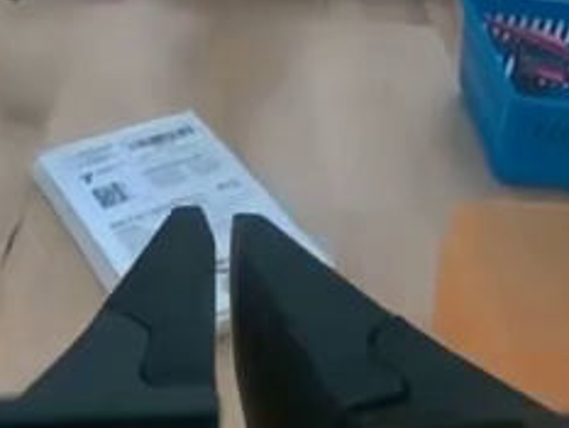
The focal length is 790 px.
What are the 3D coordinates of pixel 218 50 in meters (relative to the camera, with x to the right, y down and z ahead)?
(-0.040, -0.098, 0.473)

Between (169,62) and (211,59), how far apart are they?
1.00 inches

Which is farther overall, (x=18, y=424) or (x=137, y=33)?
(x=137, y=33)

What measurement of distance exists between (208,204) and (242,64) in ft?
0.470

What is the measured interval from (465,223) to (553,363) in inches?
3.23

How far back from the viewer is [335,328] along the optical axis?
7.5 cm

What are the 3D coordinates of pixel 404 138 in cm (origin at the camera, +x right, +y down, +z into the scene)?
(6.2, -4.1, 43.6)

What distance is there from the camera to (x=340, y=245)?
0.365m

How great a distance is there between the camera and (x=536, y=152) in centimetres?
40.2

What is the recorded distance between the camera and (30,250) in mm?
327

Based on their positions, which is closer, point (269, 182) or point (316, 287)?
point (316, 287)

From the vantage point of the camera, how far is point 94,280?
0.322 m

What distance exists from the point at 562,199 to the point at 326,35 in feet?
0.578

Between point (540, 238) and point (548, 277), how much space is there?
0.019 meters

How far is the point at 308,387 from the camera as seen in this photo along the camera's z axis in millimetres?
70

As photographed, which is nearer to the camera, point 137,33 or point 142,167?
point 142,167

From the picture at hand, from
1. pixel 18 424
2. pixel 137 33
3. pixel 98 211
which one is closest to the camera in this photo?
pixel 18 424

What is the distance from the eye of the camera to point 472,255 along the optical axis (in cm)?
28.1

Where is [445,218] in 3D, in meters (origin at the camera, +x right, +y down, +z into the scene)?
(0.073, 0.001, 0.390)

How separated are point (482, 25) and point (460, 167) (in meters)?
0.074

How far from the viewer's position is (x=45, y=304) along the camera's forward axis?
0.308 metres

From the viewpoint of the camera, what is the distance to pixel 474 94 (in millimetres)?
441

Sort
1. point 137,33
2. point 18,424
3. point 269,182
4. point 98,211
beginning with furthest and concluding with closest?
1. point 137,33
2. point 269,182
3. point 98,211
4. point 18,424
